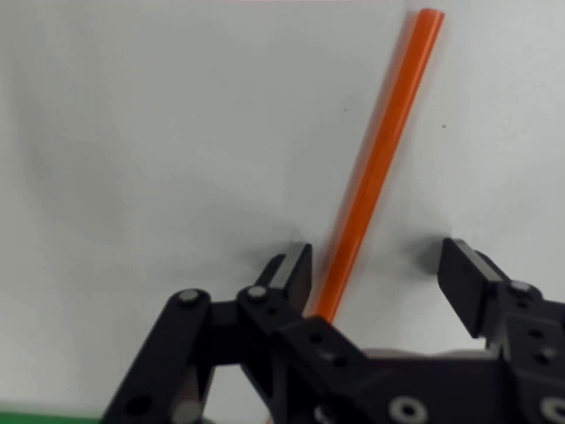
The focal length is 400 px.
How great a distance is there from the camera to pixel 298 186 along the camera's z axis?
0.154m

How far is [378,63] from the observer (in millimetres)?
141

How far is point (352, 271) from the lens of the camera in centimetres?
16.7

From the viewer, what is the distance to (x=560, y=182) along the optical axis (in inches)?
6.32

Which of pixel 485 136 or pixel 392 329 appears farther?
pixel 392 329

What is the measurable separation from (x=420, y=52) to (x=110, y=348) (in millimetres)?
168

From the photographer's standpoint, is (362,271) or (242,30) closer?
(242,30)

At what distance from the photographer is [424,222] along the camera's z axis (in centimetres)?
16.2

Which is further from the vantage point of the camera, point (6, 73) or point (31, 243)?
point (31, 243)

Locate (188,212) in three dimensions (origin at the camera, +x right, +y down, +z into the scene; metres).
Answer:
(-0.036, 0.000, 0.155)

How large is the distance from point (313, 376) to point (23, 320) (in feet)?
0.456

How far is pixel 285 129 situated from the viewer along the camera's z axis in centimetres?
14.6

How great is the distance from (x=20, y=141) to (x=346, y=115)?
4.49 inches

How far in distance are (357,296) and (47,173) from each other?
0.129 m

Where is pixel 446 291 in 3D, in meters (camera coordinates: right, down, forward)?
(0.065, 0.031, 0.157)

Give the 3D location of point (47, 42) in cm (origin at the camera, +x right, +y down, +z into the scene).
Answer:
(-7.5, -5.5, 13.2)

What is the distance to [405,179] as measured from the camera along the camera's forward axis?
15.5 cm

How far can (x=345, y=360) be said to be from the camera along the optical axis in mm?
85

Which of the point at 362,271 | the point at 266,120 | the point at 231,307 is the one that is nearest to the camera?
the point at 231,307

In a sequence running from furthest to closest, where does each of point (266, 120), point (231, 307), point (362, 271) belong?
1. point (362, 271)
2. point (266, 120)
3. point (231, 307)

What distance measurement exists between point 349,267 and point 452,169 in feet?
0.183

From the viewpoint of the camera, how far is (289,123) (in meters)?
0.146
